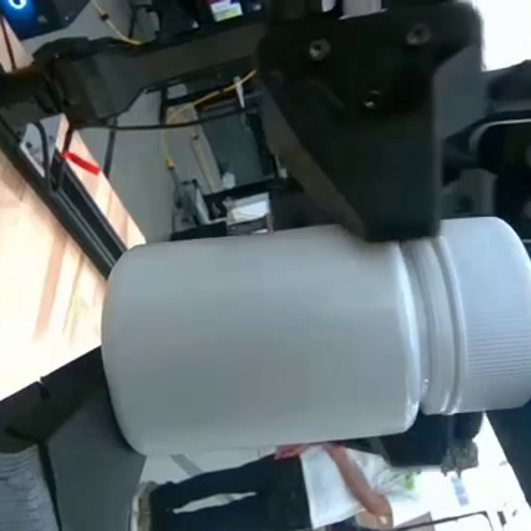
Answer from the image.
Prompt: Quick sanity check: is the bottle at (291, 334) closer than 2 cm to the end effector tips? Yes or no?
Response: No

